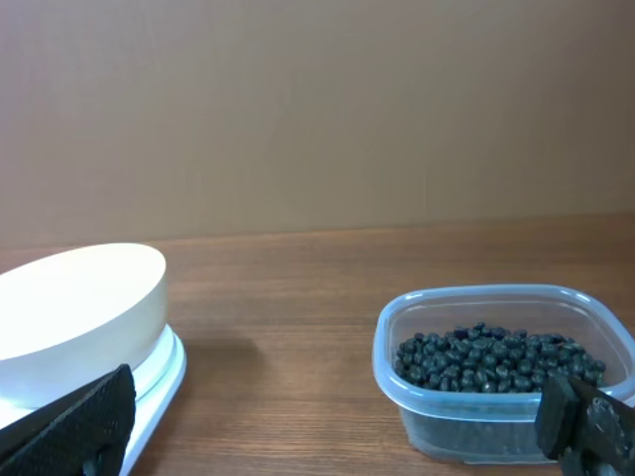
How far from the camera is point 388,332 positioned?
0.304 meters

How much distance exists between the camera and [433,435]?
0.262 meters

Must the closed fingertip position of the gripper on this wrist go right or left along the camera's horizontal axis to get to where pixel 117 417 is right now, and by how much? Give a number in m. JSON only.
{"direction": "left", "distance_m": 0.046}

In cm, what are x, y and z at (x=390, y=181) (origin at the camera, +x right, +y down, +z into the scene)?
(10.5, -8.0, 60.5)

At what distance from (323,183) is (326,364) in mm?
305

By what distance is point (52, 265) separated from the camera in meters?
0.420

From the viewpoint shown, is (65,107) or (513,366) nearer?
(513,366)

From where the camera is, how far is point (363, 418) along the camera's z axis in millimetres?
323

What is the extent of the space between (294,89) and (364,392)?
15.66 inches

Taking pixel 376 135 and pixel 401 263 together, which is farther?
pixel 376 135

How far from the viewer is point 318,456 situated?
300mm

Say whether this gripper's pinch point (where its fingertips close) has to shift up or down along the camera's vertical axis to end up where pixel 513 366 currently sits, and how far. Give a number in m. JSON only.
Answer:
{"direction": "down", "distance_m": 0.049}

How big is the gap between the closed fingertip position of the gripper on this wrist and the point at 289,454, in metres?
0.244

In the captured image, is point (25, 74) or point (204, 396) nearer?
point (204, 396)

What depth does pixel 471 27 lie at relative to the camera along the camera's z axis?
1.653ft

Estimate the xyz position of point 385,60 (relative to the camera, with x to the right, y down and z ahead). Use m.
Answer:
(0.087, -0.225, 0.536)

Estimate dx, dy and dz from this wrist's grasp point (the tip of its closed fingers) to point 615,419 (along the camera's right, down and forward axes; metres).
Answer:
(0.045, -0.004, -0.026)

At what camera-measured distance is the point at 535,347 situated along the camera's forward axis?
28.7 centimetres

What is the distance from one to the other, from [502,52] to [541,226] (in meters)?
0.234

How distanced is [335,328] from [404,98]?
1.032ft

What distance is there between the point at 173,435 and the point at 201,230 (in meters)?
0.394

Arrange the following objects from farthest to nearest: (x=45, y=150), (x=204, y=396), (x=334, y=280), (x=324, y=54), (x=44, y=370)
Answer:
(x=45, y=150), (x=324, y=54), (x=334, y=280), (x=204, y=396), (x=44, y=370)

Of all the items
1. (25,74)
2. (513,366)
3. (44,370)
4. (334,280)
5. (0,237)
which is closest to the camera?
(513,366)

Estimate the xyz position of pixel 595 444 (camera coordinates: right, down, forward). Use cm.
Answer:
(5.0, 3.7, 7.4)

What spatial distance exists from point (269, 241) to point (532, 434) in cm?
45.9

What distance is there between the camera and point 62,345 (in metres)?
0.289

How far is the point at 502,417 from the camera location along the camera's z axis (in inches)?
8.95
